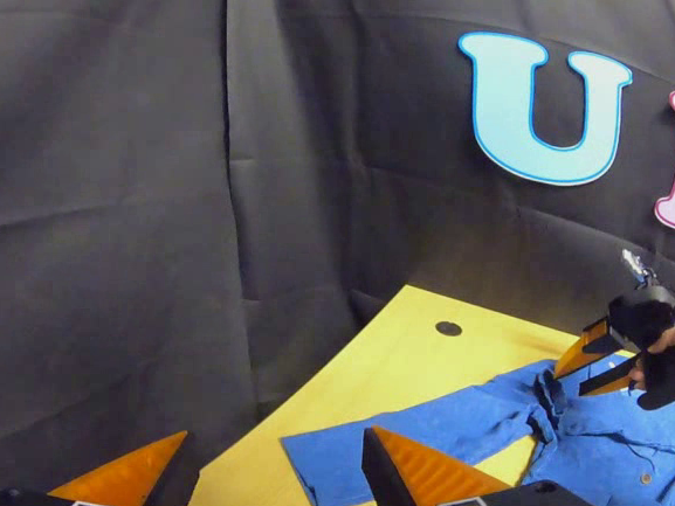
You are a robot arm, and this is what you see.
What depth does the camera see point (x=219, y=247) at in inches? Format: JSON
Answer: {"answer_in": 27.6}
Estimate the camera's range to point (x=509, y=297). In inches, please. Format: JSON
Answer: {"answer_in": 27.9}
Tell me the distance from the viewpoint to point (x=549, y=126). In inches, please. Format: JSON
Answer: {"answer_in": 21.6}
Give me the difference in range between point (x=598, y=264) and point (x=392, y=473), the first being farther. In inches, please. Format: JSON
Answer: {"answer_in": 19.5}
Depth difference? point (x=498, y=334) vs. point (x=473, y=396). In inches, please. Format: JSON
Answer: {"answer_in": 6.7}
